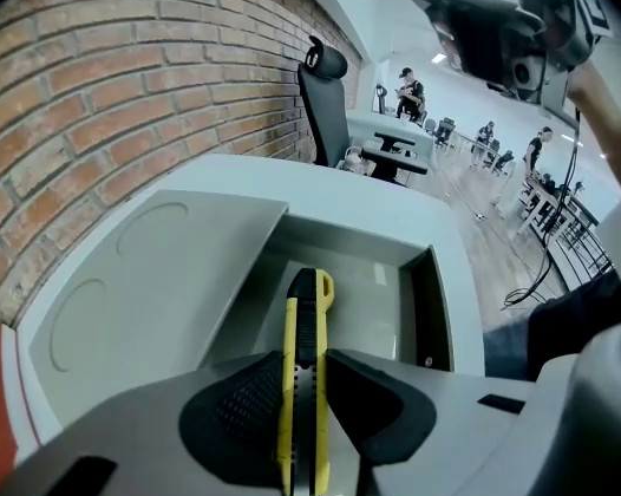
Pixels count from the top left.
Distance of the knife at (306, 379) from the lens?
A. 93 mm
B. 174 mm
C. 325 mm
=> A
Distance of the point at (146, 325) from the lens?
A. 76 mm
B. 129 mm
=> A
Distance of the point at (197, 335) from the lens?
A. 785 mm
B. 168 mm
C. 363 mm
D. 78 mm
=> D
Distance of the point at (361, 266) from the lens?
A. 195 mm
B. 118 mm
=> A
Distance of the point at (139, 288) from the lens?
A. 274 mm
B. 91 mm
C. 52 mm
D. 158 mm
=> B
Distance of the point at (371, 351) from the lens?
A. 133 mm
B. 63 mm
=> A
